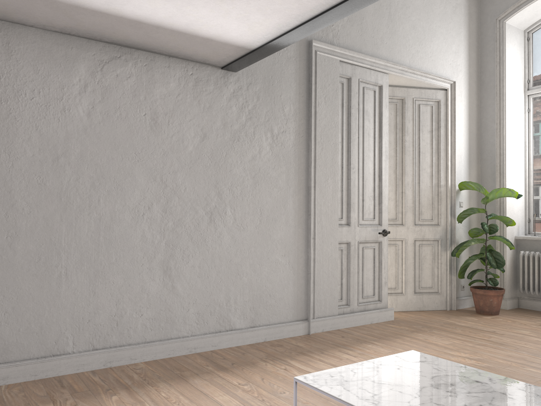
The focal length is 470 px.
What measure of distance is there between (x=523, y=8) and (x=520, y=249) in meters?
3.08

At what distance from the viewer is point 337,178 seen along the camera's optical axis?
491cm

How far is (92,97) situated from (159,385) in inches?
84.4

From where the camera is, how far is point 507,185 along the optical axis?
608 centimetres

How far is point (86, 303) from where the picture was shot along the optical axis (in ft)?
11.4

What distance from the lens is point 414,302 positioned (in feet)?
19.2

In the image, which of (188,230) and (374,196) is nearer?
(188,230)

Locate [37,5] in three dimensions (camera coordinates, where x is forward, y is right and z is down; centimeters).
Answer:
(295, -146, -127)

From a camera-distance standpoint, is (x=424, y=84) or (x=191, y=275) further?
(x=424, y=84)

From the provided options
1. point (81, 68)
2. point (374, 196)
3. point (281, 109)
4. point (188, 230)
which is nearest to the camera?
point (81, 68)

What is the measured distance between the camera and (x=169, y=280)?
3843mm

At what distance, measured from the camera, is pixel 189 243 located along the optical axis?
395 centimetres

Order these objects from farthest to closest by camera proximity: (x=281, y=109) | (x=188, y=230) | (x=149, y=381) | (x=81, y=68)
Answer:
(x=281, y=109)
(x=188, y=230)
(x=81, y=68)
(x=149, y=381)

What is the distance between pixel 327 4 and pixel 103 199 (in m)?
2.11

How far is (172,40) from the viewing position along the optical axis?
3524 millimetres

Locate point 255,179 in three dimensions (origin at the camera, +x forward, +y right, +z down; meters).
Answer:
(4.33, -0.13, -0.25)

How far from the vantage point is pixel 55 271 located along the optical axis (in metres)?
3.36

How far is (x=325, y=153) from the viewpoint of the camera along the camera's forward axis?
481 cm

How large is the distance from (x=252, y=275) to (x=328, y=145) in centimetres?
157

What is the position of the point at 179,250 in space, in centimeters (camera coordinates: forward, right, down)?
(390, -75, 36)

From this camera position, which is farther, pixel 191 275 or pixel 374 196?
pixel 374 196

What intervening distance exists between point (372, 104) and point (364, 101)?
0.14 m

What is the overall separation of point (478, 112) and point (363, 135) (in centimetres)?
223
